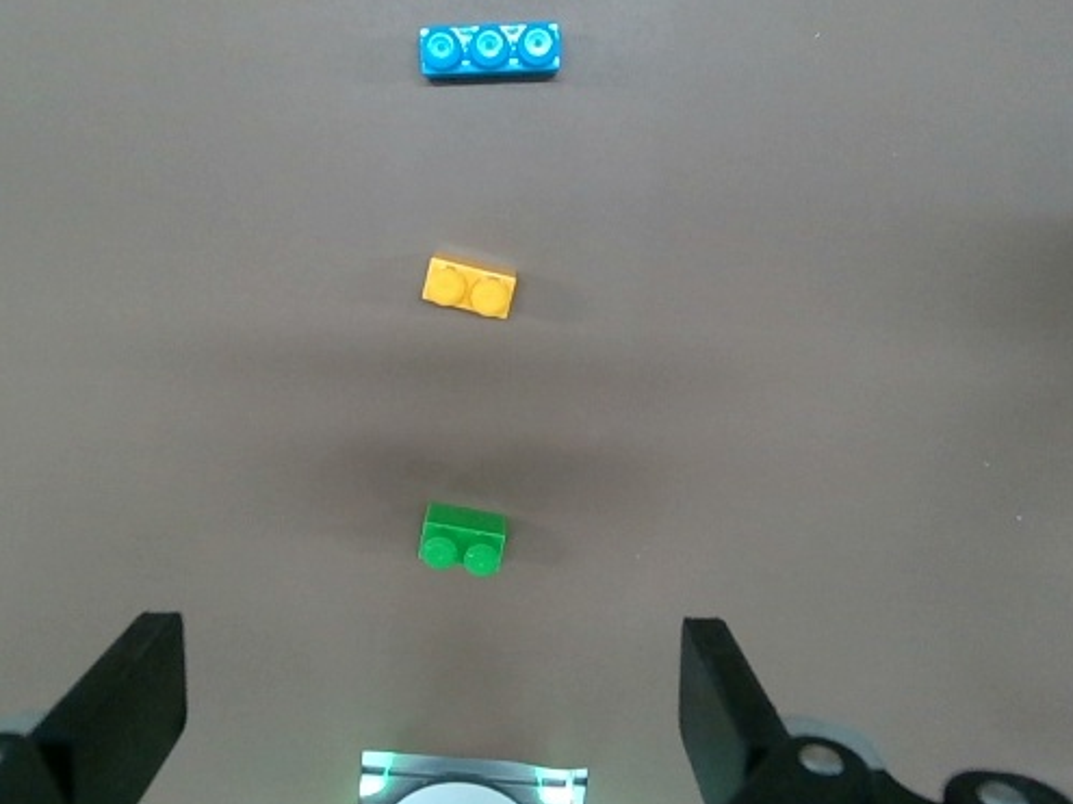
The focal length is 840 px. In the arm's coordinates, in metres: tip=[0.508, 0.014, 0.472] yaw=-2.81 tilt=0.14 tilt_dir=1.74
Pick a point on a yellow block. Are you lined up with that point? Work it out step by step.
Yellow block: pixel (456, 284)
Going straight down, the gripper lands at: (490, 255)
Error right in the image: about -0.023 m
Error up in the image: about -0.014 m
Image right, in the arm's axes = (cos(yaw), sin(yaw)) = (cos(-2.81), sin(-2.81)) = (-0.946, -0.326)
Image up, in the arm's axes = (-sin(yaw), cos(yaw)) = (0.326, -0.946)
Move = error right * image right + error up * image up = -0.023 * (-0.946, -0.326) + (-0.014) * (0.326, -0.946) = (0.017, 0.021) m
Target = tip + move = (0.508, 0.014) + (0.017, 0.021) = (0.525, 0.035) m
Length of the move = sqrt(0.017^2 + 0.021^2) = 0.027 m
Lined up (within 0.02 m)? 0.027 >= 0.02, so no
